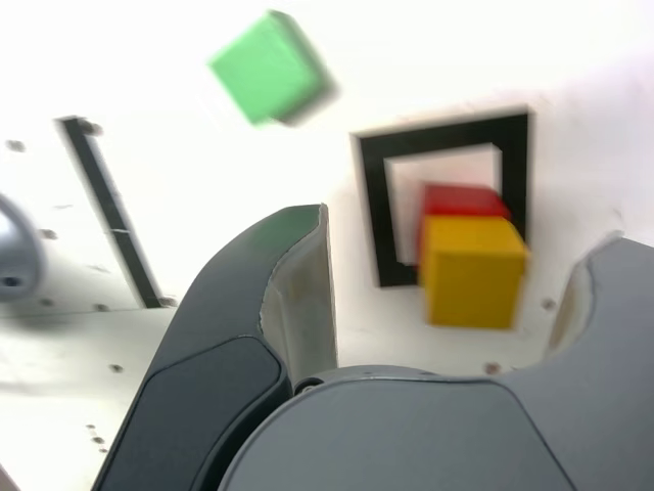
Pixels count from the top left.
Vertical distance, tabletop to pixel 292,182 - 0mm
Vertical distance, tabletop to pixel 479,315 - 74mm
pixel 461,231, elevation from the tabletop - 55mm
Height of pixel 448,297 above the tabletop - 74mm
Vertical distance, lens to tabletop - 239mm
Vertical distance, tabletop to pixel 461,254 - 74mm
